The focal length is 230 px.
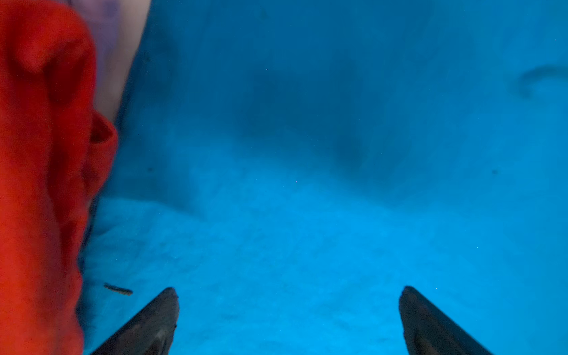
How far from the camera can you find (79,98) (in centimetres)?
6.8

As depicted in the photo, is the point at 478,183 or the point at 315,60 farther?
the point at 478,183

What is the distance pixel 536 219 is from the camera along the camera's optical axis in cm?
12.8

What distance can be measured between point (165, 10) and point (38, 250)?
0.092m

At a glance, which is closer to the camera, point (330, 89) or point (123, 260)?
point (330, 89)

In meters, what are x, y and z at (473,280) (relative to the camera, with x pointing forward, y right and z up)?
(0.143, 0.120, -0.061)

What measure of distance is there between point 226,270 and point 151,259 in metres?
0.043

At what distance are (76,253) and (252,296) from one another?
0.300 feet

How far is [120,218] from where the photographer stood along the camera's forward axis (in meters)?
0.124

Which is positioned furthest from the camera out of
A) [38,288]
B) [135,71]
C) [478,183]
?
[478,183]

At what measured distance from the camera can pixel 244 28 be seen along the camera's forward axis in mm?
96

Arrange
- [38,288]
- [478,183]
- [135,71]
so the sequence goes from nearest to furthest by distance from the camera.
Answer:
[38,288] → [135,71] → [478,183]

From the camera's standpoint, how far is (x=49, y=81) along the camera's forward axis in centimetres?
6.2

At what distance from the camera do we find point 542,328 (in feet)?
0.522

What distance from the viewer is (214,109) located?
0.107m

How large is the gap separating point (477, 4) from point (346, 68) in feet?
0.192

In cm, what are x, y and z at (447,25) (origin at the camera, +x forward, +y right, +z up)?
(9.5, 7.1, 6.1)

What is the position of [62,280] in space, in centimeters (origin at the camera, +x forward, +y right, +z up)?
(8.5, -8.1, -3.5)

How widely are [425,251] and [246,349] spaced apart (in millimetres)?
133

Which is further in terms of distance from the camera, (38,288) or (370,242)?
(370,242)

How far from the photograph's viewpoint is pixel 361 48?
0.320ft

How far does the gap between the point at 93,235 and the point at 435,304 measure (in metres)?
0.210

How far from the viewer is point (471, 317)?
0.505 feet
